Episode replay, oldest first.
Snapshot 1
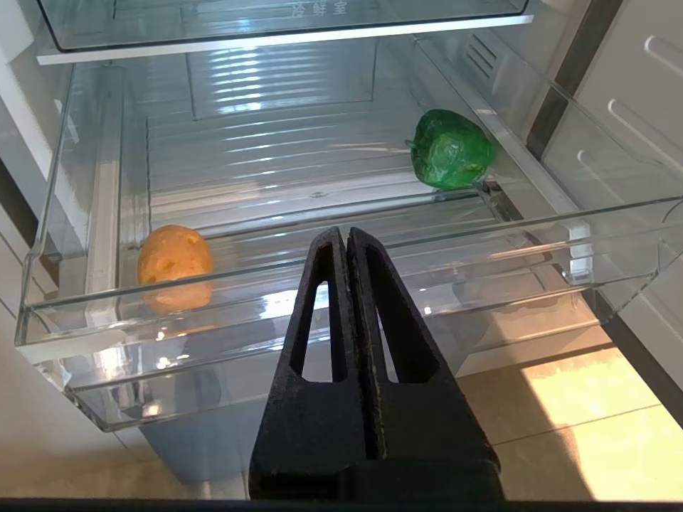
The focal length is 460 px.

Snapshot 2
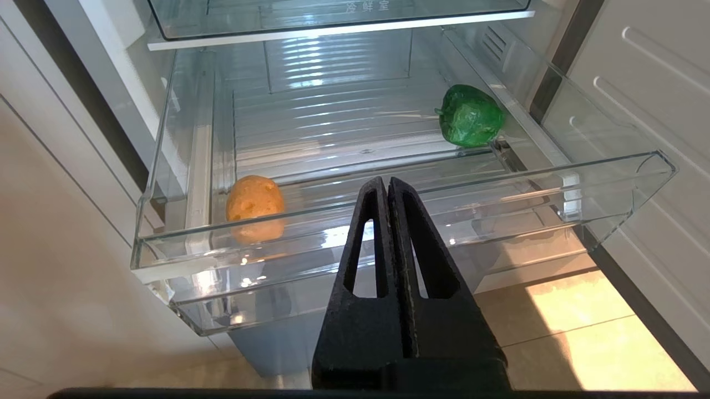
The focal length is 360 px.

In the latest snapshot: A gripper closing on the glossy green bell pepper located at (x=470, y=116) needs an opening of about 8.7 centimeters.
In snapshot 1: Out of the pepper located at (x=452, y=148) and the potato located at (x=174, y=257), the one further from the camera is the pepper.
